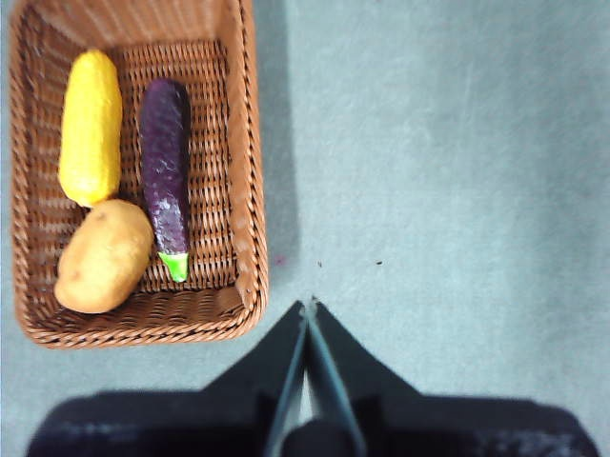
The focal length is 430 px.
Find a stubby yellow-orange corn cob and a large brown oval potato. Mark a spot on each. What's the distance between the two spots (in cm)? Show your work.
Stubby yellow-orange corn cob: at (90, 127), depth ≈ 33.9 cm
Large brown oval potato: at (102, 254), depth ≈ 31.5 cm
Gap in the image plane ≈ 10.1 cm
Depth gap = 33.9 − 31.5 = 2.4 cm
Total distance = √(gap in the image plane² + depth gap²) = √(10.1² + 2.4²) = 10.4 cm
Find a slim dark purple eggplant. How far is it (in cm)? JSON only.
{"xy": [165, 171], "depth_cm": 33.9}
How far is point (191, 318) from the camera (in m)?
0.319
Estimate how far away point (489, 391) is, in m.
0.374
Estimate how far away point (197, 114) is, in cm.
38.3
